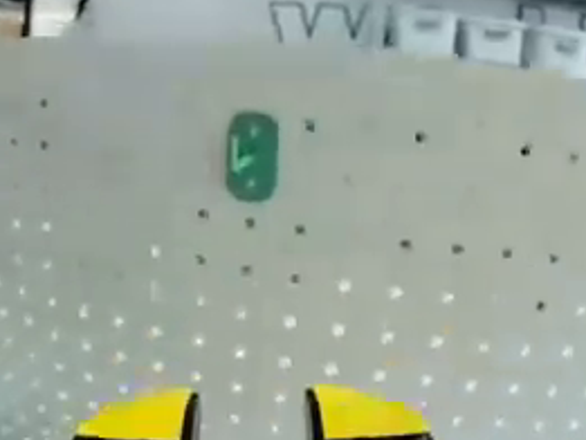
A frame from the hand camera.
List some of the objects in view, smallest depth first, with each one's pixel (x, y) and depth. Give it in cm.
green plastic object: [252, 138], 23.0 cm
white storage bin: [499, 41], 184.3 cm
white storage bin: [416, 30], 191.4 cm

